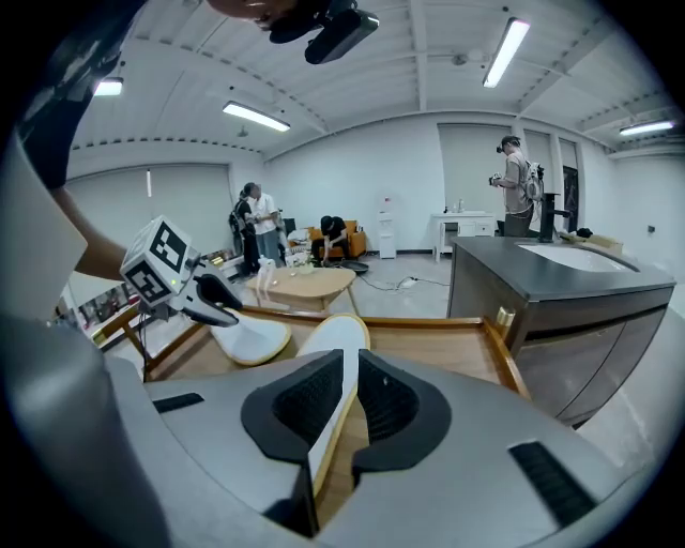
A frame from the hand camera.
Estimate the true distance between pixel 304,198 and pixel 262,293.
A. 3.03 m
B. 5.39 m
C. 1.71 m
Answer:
A
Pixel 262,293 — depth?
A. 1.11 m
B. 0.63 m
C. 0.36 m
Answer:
A
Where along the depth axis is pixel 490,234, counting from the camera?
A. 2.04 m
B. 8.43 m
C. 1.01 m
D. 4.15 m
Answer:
A
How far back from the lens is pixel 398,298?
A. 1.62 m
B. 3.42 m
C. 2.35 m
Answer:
A
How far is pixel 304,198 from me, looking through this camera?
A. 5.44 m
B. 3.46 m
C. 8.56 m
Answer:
B
